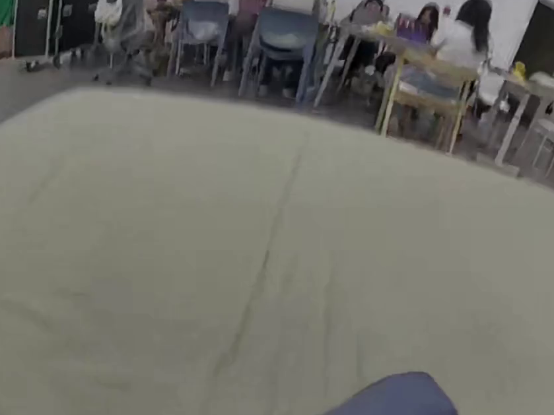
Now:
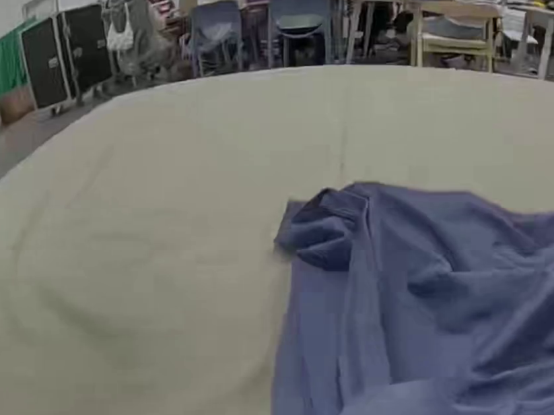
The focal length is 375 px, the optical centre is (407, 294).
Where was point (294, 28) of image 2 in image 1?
[276, 46]
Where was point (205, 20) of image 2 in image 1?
[194, 15]
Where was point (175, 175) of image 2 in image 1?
[95, 237]
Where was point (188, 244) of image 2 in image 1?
[91, 348]
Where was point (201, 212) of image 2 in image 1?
[109, 305]
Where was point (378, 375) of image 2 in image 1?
out of view
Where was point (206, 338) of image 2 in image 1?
out of view
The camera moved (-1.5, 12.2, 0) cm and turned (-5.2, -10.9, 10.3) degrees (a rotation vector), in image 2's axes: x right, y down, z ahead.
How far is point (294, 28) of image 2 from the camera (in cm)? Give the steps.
Same point in image 1: (276, 46)
Lens distortion: too large to triangulate
Depth by eye ~ 225.9 cm
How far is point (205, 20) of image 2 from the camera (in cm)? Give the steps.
Same point in image 1: (194, 15)
Lens distortion: too large to triangulate
Depth by eye ~ 224.1 cm
